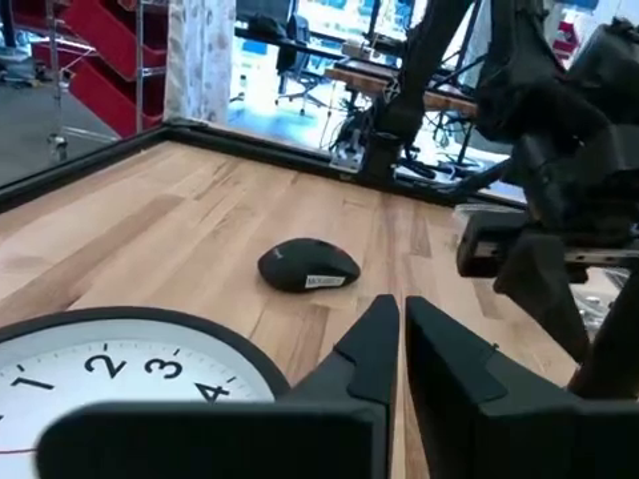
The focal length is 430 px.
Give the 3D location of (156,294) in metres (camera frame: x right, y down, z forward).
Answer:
(-0.141, 0.048, 0.392)

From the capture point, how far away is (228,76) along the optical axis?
11.923ft

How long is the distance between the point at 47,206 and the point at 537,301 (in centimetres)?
50.1

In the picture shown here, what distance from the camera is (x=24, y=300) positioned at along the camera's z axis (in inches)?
14.03

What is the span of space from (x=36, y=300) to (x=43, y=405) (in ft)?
0.44

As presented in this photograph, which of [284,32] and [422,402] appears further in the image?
[284,32]

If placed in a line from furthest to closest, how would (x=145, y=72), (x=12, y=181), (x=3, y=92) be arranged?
(x=3, y=92), (x=145, y=72), (x=12, y=181)

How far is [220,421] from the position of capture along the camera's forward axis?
0.117 feet

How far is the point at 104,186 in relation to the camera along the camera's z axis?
0.58m

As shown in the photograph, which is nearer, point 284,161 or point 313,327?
point 313,327

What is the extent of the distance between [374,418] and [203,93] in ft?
12.16

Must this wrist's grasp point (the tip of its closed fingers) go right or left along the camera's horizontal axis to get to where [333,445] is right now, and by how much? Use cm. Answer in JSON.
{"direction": "left", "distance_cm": 2.0}

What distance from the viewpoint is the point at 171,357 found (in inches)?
11.70

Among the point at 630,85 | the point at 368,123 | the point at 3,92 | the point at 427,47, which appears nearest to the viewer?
the point at 630,85

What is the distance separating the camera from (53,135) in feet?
9.53

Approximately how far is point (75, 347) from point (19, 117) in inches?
146.64

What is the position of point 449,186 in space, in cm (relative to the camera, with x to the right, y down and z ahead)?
(24.4, -9.8, 79.0)

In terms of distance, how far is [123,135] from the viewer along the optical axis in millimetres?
2800

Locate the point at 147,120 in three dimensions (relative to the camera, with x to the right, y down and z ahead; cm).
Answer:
(-105.5, -73.5, 278.2)

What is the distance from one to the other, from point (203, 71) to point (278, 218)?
3.14 metres

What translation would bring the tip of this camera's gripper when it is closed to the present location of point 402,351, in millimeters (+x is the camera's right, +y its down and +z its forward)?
(43, 66, 217)

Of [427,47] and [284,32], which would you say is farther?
[284,32]

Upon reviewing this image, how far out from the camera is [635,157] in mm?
219

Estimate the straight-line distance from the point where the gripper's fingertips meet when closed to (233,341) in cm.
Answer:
21.0

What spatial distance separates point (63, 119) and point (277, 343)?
3.48 meters

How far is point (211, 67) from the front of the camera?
3499mm

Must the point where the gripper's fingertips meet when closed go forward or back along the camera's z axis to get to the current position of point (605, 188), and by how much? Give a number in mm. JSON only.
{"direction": "forward", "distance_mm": 125}
